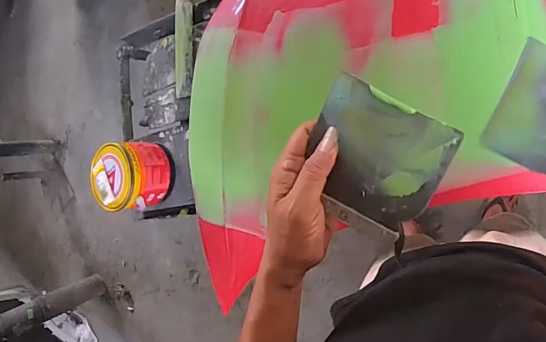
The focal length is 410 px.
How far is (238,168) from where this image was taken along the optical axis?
819mm

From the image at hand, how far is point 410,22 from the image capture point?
616mm

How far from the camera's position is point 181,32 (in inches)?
36.86

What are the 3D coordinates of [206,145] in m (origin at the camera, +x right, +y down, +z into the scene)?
(-0.145, -0.053, 0.860)

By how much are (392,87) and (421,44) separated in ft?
0.286

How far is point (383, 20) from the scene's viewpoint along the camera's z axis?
634mm

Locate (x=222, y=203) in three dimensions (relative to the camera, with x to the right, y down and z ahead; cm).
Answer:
(-10.9, 6.6, 85.9)

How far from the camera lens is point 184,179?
0.997 metres

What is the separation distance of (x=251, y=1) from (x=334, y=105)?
50.1cm

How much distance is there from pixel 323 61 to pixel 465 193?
332 mm

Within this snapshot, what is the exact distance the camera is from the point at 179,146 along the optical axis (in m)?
0.984

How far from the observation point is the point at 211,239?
90.8 cm

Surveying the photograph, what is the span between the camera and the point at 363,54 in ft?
2.158

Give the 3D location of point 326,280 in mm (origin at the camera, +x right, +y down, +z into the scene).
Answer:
(196, 419, 1514)

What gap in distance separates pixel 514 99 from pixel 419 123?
8.2cm

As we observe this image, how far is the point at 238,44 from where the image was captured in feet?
2.530

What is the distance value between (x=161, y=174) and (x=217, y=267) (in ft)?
0.809

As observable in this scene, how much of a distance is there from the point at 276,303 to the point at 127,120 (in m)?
0.878
